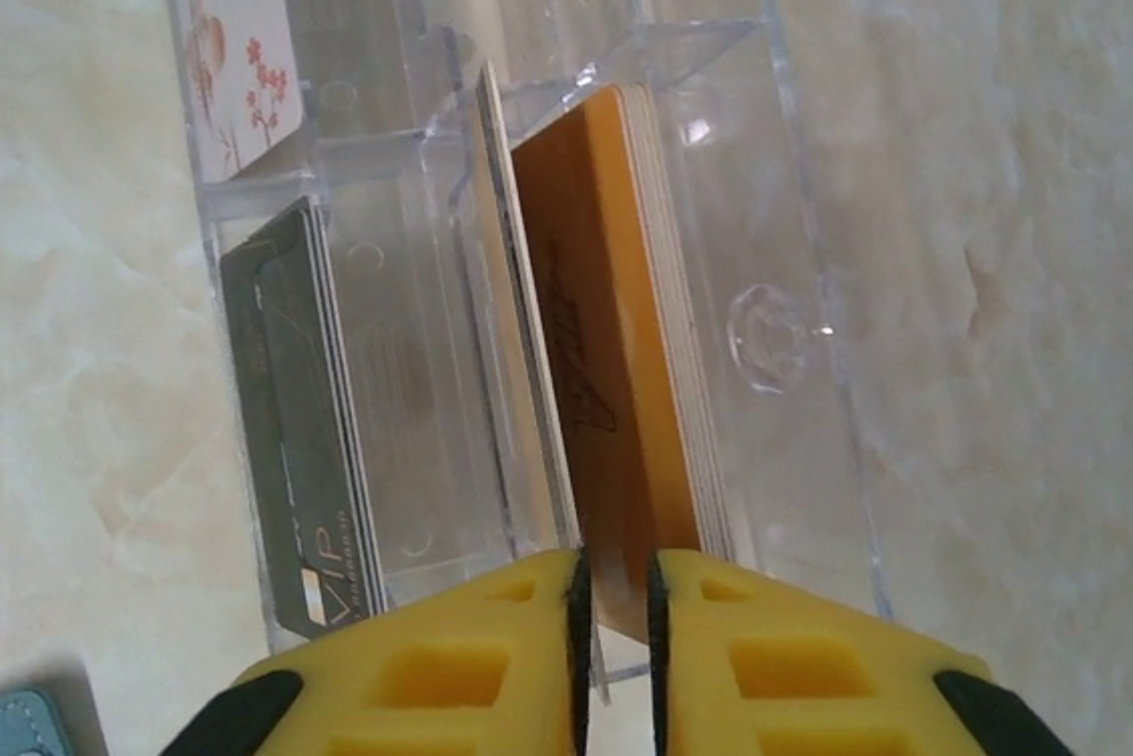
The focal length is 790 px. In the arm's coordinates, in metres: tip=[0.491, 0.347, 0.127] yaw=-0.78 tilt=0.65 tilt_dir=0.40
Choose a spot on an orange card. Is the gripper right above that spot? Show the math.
Orange card: pixel (605, 344)
Where the gripper would land: (496, 491)
Offset right in the picture ≈ 0.002 m
Offset up in the picture ≈ 0.030 m
Picture right, in the arm's axes = (cos(yaw), sin(yaw)) = (cos(-0.78), sin(-0.78)) = (0.711, -0.703)
Picture up, in the arm's axes = (-sin(yaw), cos(yaw)) = (0.703, 0.711)
Move = offset right * picture right + offset up * picture up = 0.002 * (0.711, -0.703) + 0.030 * (0.703, 0.711) = (0.023, 0.020) m
New position = tip + move = (0.491, 0.347) + (0.023, 0.020) = (0.514, 0.367) m
Distance to move = sqrt(0.023^2 + 0.020^2) = 0.030 m
Lined up (within 0.02 m)? 0.030 >= 0.02, so no
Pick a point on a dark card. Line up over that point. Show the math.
Dark card: pixel (296, 425)
Where the gripper would land: (496, 491)
Offset right in the picture ≈ -0.044 m
Offset up in the picture ≈ 0.018 m
Picture right, in the arm's axes = (cos(yaw), sin(yaw)) = (cos(-0.78), sin(-0.78)) = (0.711, -0.703)
Picture up, in the arm's axes = (-sin(yaw), cos(yaw)) = (0.703, 0.711)
Move = offset right * picture right + offset up * picture up = -0.044 * (0.711, -0.703) + 0.018 * (0.703, 0.711) = (-0.019, 0.044) m
New position = tip + move = (0.491, 0.347) + (-0.019, 0.044) = (0.472, 0.391) m
Distance to move = sqrt((-0.019)^2 + 0.044^2) = 0.048 m
Lined up before the move (within 0.02 m)? 0.048 >= 0.02, so no
